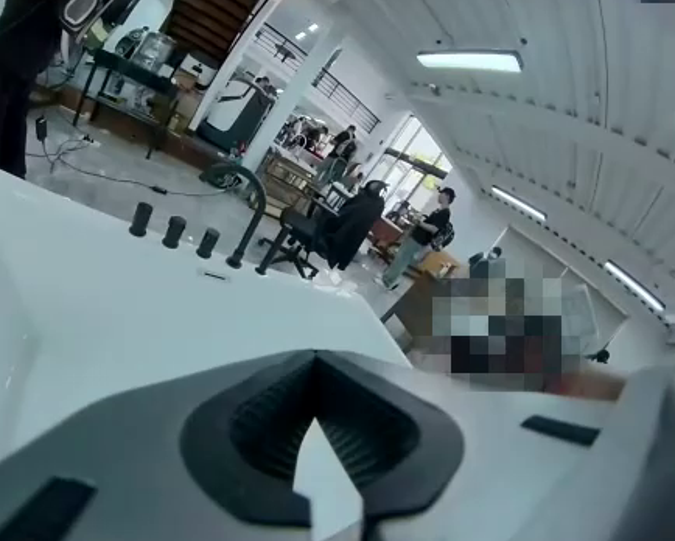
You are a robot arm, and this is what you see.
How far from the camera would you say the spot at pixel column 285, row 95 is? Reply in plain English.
The camera sees the spot at pixel column 285, row 95 at a depth of 7.8 feet.
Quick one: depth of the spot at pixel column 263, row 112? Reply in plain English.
The spot at pixel column 263, row 112 has a depth from the camera of 8.8 feet.
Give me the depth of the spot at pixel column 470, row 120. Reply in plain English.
The spot at pixel column 470, row 120 lies at roughly 9.3 feet from the camera.
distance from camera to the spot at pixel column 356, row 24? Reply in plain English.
In this image, the depth of the spot at pixel column 356, row 24 is roughly 6.6 feet.
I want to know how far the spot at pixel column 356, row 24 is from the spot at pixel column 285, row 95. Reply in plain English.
A straight line from the spot at pixel column 356, row 24 to the spot at pixel column 285, row 95 would be 4.4 feet long.
